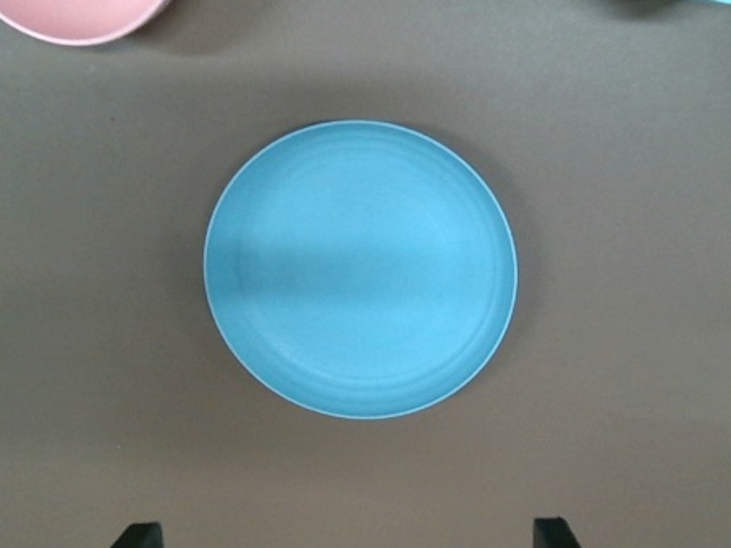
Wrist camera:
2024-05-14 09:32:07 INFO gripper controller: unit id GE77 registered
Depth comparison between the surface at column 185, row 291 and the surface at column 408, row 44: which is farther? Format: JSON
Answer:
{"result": "surface at column 185, row 291"}
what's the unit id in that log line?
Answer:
the unit id is GE77.
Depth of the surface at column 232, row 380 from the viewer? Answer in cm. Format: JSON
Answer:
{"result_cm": 45.8}
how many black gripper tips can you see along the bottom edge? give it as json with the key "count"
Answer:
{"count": 2}
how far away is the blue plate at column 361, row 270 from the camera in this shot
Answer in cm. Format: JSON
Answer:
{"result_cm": 42.2}
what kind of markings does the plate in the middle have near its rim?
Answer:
faint concentric rings
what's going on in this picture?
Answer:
a round blue plate sits on a plain grey-brown surface, with part of a pink dish at the top left, a sliver of something light blue at the top right and dark gripper tips at the bottom edge.
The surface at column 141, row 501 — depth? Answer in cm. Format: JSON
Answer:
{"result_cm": 50.2}
